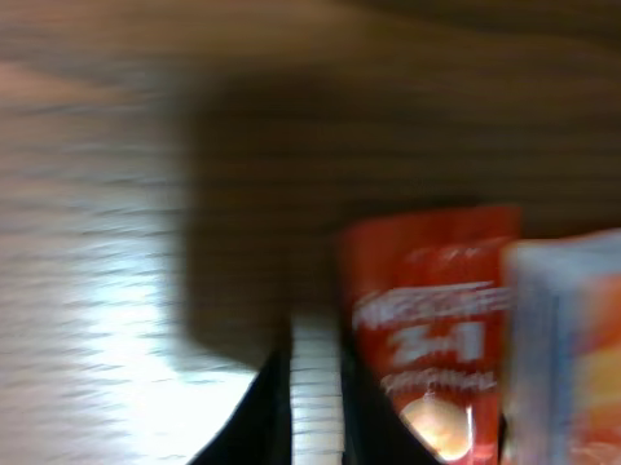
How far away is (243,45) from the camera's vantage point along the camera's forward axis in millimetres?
78

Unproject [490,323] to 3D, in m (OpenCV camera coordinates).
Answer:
(0.038, 0.019, 0.089)

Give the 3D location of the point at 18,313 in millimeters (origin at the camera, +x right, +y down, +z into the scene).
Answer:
(-62, 17, 88)

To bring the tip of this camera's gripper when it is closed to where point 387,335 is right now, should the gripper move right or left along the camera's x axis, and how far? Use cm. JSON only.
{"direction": "right", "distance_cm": 1.7}

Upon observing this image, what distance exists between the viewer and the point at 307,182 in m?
0.09

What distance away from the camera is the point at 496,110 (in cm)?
8.5

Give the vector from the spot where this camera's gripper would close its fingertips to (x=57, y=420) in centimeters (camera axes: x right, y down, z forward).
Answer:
(-5.8, 0.9, 0.2)

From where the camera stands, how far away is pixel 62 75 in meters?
0.08

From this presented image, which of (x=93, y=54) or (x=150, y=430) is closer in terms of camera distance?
(x=93, y=54)

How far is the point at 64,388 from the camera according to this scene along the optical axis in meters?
0.09

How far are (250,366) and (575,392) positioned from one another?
0.07 meters

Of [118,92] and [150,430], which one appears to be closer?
[118,92]

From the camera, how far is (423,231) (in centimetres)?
8.6

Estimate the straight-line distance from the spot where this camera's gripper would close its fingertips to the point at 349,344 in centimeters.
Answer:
1.3

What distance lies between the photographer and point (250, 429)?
0.198 ft

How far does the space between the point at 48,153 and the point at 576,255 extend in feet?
0.36

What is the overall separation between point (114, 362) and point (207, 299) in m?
0.03

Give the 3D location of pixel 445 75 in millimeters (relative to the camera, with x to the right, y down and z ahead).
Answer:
(27, -31, 83)

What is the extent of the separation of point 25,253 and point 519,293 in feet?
0.34

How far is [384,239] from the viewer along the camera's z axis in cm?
8.6

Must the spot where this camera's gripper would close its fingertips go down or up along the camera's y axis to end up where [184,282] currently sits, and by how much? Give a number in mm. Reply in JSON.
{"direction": "up", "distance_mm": 24}

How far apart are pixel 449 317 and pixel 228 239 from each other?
4.9cm

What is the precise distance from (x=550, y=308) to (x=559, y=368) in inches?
0.50

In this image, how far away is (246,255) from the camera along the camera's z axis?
0.09m
